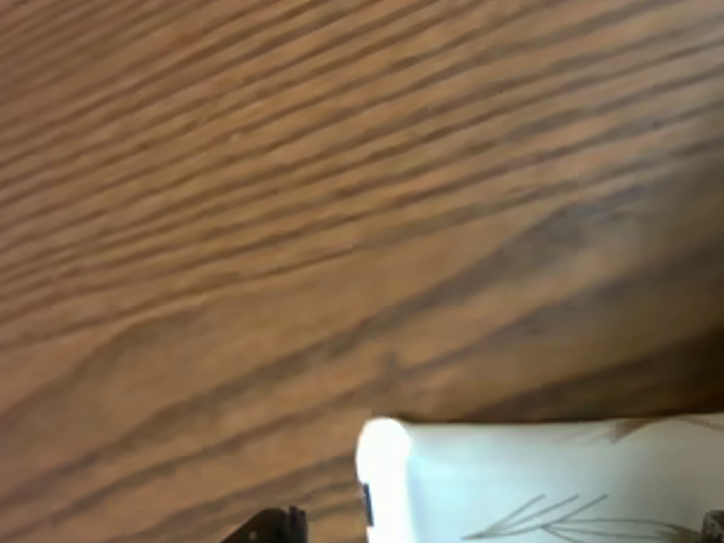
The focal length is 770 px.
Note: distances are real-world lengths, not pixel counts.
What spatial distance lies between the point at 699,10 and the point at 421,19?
0.047 m

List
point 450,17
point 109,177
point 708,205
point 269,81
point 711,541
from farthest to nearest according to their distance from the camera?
point 109,177, point 269,81, point 450,17, point 708,205, point 711,541

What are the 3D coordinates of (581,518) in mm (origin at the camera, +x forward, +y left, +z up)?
(111, -33, -37)

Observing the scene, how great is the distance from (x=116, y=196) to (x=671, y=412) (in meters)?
0.122

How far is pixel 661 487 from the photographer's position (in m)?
0.104

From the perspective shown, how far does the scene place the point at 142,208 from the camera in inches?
6.67

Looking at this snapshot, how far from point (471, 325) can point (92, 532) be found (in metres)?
0.106

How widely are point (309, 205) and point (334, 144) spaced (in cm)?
1.2

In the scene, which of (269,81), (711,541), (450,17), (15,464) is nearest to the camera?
(711,541)

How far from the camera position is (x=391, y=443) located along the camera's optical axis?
12.8 centimetres

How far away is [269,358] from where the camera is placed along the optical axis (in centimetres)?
15.2

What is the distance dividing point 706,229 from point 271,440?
3.58 inches

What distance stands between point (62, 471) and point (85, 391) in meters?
0.021

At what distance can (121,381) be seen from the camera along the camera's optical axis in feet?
0.574

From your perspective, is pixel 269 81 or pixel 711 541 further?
pixel 269 81

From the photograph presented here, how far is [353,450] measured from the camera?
0.143 meters

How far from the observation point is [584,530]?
11.1 cm

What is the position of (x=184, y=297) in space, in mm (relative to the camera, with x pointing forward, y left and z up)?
(164, 35, -5)

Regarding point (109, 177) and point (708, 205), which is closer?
point (708, 205)

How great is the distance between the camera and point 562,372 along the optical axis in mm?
119

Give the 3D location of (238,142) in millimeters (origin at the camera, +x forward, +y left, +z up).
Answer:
(155, 23, 25)

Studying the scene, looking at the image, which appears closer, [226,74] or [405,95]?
[405,95]

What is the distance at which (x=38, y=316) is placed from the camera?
188mm
